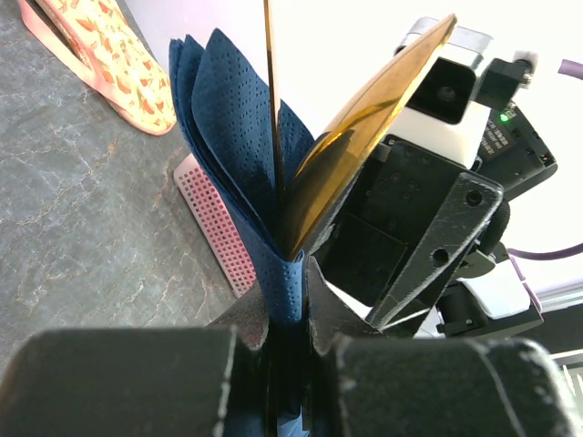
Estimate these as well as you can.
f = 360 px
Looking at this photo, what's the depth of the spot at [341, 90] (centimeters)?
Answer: 74cm, roughly.
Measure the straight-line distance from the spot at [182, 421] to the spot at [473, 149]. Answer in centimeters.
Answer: About 20cm apart.
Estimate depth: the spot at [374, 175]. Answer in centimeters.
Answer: About 19cm.
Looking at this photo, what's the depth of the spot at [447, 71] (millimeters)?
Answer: It's 167mm away.
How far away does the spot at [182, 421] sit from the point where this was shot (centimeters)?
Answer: 3cm or so.
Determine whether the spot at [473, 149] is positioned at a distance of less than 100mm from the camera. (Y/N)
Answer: N
